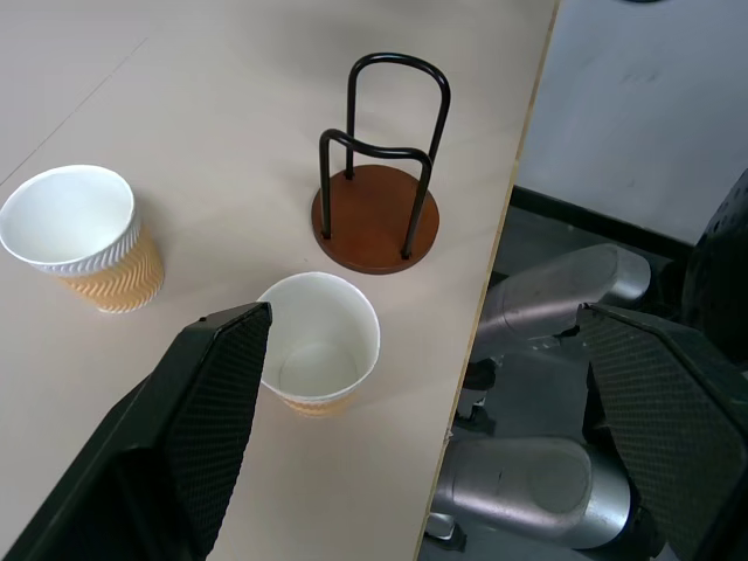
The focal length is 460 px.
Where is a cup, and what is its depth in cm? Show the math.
Location: (71, 222)
Edge pixels: (60, 279), (123, 179)
Apparent size = √((123 - 60)² + (279 - 179)²) = 118 px
Physical size ≈ 6.9 cm
Distance from the camera = focal length × physical size / apparent size = 460 × 6.9 / 118 = 26.9 cm
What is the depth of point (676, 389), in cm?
7.2
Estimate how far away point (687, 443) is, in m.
0.069
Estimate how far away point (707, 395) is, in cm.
6.5
